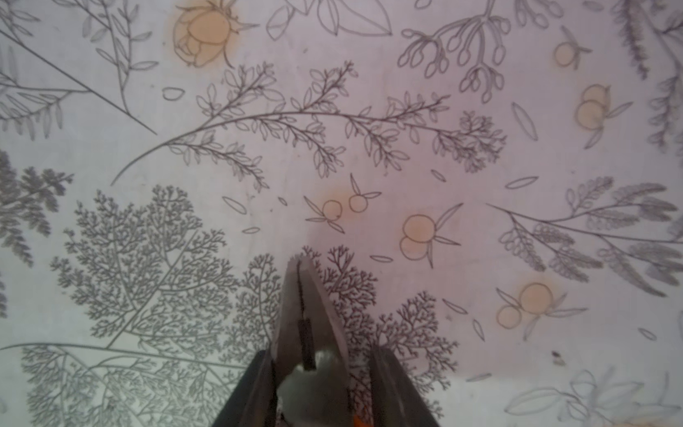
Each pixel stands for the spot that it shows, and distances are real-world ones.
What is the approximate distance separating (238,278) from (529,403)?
0.401 ft

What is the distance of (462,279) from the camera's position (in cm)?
10.4

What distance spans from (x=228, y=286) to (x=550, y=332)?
0.121m

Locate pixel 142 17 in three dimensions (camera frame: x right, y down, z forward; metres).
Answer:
(-0.061, -0.056, 0.080)

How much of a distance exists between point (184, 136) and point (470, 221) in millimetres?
101

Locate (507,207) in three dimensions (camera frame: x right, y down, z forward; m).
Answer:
(0.057, -0.002, 0.101)

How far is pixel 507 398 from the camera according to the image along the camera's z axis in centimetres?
11.5

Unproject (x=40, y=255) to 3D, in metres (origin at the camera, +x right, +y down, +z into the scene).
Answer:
(-0.105, 0.014, 0.089)

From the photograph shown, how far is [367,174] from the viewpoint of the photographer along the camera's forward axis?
0.310 feet

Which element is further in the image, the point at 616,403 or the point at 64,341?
the point at 616,403

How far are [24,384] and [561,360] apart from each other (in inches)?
8.03

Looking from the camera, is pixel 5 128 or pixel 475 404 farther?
pixel 475 404

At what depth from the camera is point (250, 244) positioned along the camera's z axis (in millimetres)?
95

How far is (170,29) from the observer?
0.081m

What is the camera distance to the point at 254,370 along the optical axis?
0.267ft

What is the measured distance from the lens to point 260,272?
9.7 centimetres

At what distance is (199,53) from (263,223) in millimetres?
54

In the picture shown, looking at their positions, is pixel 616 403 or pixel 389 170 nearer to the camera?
pixel 389 170

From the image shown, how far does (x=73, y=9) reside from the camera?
0.255ft

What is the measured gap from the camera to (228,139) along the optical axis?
88mm

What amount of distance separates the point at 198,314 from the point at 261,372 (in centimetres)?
3.4
